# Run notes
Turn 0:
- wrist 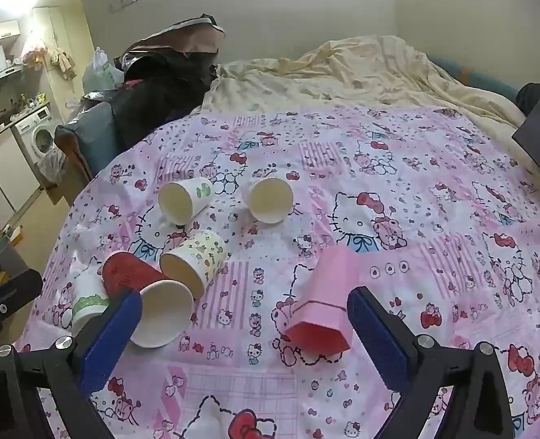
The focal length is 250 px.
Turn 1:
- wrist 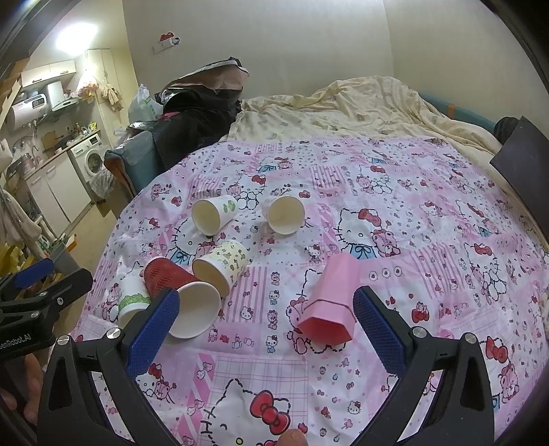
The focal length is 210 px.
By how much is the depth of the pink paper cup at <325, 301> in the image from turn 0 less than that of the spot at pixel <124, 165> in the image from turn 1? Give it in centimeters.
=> 23.1 centimeters.
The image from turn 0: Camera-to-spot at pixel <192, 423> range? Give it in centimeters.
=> Approximately 17.7 centimeters.
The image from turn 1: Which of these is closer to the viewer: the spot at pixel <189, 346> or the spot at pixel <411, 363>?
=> The spot at pixel <411, 363>.
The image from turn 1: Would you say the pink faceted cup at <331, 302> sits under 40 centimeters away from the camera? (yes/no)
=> Yes.
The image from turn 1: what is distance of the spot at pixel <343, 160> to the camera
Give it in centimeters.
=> Approximately 56.9 centimeters.
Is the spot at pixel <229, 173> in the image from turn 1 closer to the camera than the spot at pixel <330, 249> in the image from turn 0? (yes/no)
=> No.
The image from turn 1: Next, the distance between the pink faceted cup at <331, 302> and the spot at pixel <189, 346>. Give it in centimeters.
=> Approximately 19.8 centimeters.
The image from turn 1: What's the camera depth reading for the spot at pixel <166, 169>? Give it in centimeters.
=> Approximately 59.7 centimeters.
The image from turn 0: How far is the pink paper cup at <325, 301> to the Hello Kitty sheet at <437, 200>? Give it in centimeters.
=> Approximately 31.1 centimeters.
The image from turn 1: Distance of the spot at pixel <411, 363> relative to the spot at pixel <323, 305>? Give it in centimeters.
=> Approximately 17.5 centimeters.
